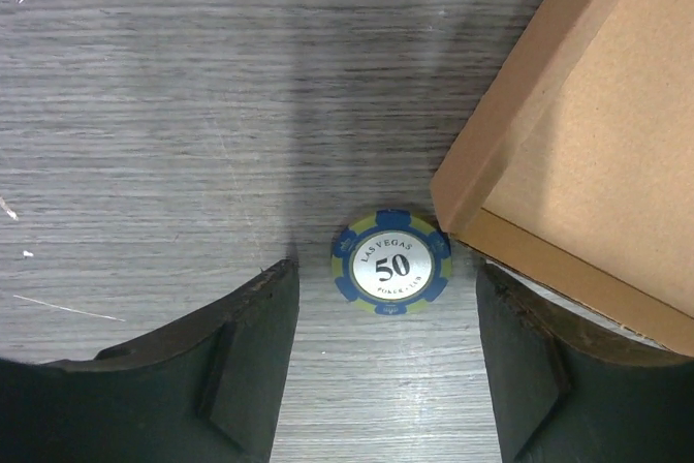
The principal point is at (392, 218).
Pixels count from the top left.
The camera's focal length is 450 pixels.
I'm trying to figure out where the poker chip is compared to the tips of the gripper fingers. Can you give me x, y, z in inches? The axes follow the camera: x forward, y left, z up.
(-0.3, -0.1, 0.3)

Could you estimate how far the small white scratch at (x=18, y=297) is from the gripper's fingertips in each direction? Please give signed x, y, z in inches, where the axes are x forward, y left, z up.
(0.2, 5.0, -0.4)

